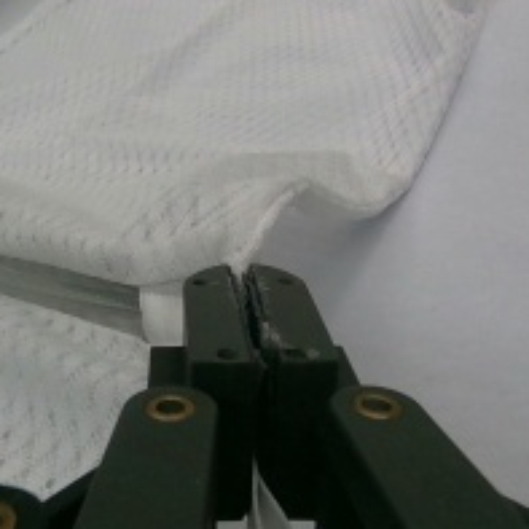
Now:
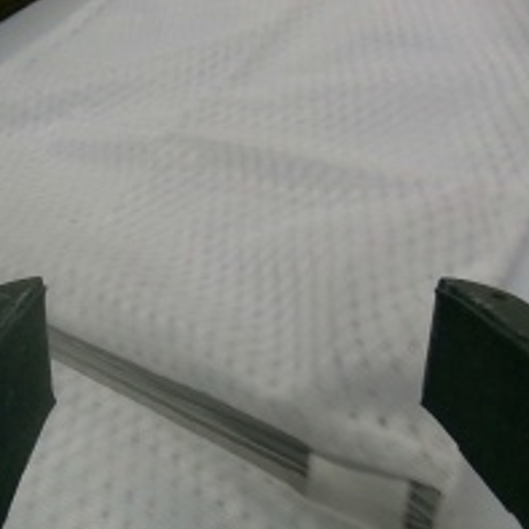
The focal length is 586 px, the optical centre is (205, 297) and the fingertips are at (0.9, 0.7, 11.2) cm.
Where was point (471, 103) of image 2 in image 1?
[353, 110]
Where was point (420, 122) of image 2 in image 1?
[306, 126]
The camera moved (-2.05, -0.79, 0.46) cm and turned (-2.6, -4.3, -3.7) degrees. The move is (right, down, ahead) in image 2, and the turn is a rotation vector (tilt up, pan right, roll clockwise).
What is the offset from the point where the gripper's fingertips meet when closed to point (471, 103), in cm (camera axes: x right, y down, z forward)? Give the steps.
Same point in image 1: (353, 110)
Lens distortion: small
With the camera's turn undone = (353, 110) rotated by (2.6, 4.3, 3.7) degrees = (417, 87)
Disparity in x = 417 - 471 = -54 px
Pixels from centre = 417 - 205 = 212 px
Depth = (focal length · move right - pixels from centre · move ahead) / disparity = (586 · (-2.05) - 212 · 0.46) / (-54) = (-1201.3 - 97.52) / (-54) = -1298.82 / (-54) = 24.1 cm
Right of the camera = (x - centre x) · depth / focal length = (471 - 205) · 24.1 / 586 = 10.9 cm
Down from the camera = (y - centre y) · depth / focal length = (103 - 297) · 24.1 / 586 = -8.0 cm
Offset = (right, down, depth) - fingertips = (10.9, -8.0, 24.1) - (0.9, 0.7, 11.2) = (10.0, -8.7, 12.9) cm
If I closed now, would that point be between the fingertips? no
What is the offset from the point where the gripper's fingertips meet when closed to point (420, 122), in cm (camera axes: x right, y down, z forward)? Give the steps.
Same point in image 1: (306, 126)
Lens distortion: small
With the camera's turn undone = (306, 126) rotated by (2.6, 4.3, 3.7) degrees = (366, 102)
Disparity in x = 366 - 420 = -54 px
Pixels from centre = 366 - 205 = 161 px
Depth = (focal length · move right - pixels from centre · move ahead) / disparity = (586 · (-2.05) - 161 · 0.46) / (-54) = (-1201.3 - 74.06) / (-54) = -1275.36 / (-54) = 23.6 cm
Right of the camera = (x - centre x) · depth / focal length = (420 - 205) · 23.6 / 586 = 8.7 cm
Down from the camera = (y - centre y) · depth / focal length = (122 - 297) · 23.6 / 586 = -7.0 cm
Offset = (right, down, depth) - fingertips = (8.7, -7.0, 23.6) - (0.9, 0.7, 11.2) = (7.8, -7.7, 12.4) cm
If I closed now, would that point be between the fingertips? no
